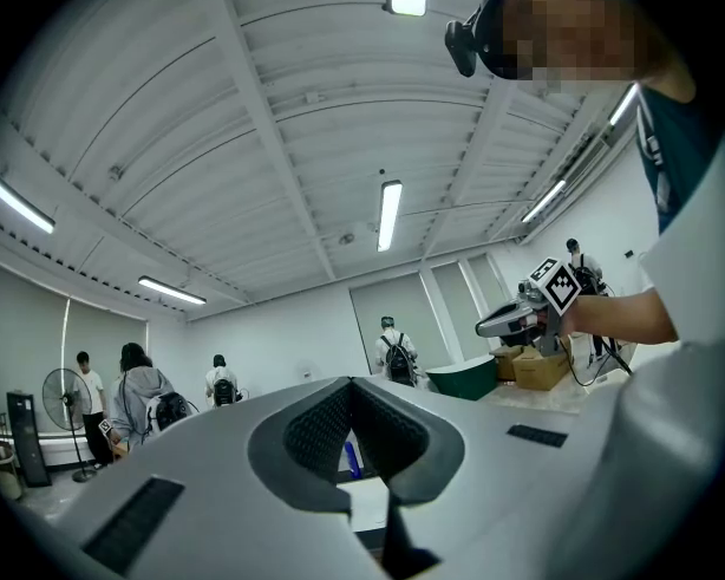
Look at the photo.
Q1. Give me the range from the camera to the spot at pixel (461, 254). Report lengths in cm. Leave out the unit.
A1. 402.7

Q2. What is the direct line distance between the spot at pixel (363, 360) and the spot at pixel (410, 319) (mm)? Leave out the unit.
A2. 1300

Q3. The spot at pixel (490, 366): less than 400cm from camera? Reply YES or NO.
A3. YES.

